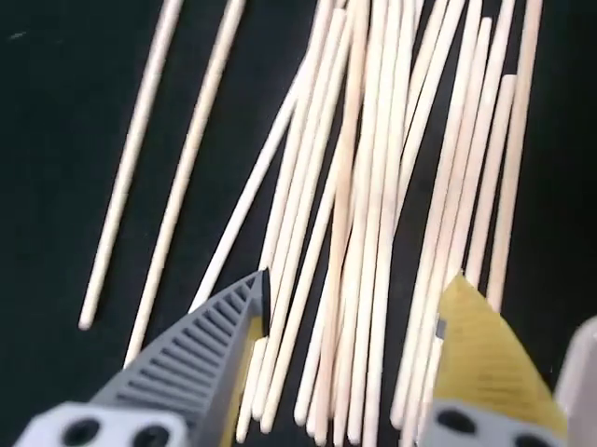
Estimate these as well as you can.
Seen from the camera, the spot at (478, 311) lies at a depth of 0.112 m.
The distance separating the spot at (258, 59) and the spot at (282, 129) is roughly 0.034 m.
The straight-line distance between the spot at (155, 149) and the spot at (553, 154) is 0.182 m.
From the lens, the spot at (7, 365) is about 0.214 m away.
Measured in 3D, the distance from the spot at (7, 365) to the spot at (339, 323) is 0.169 m.
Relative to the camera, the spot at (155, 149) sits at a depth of 0.199 m.
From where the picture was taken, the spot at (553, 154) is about 0.189 m away.
